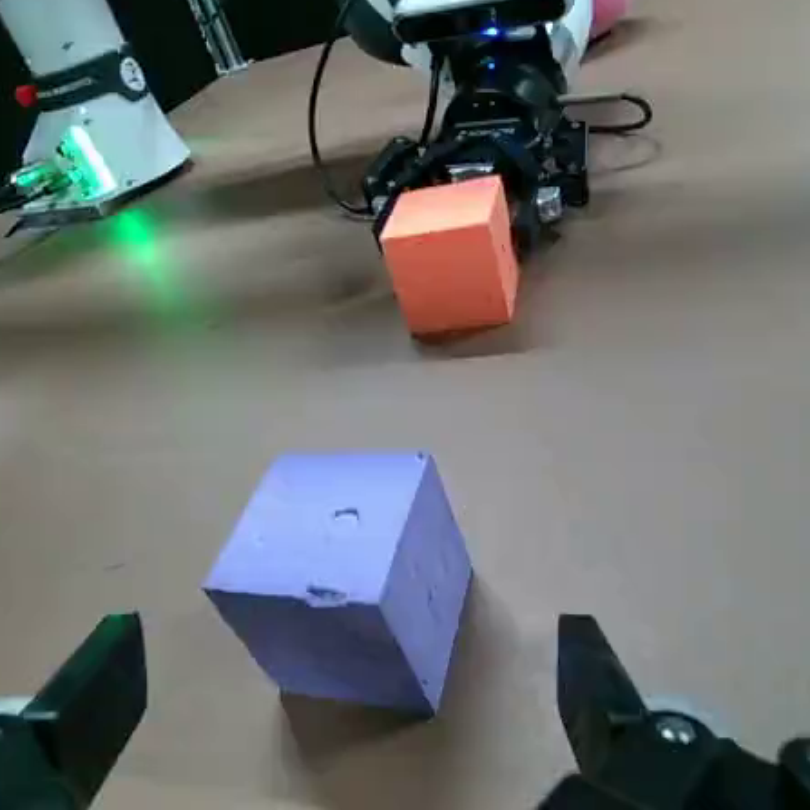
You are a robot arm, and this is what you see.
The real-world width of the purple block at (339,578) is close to 0.086 metres.
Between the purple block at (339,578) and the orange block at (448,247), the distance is 0.213 metres.
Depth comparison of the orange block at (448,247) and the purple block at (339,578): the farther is the orange block.
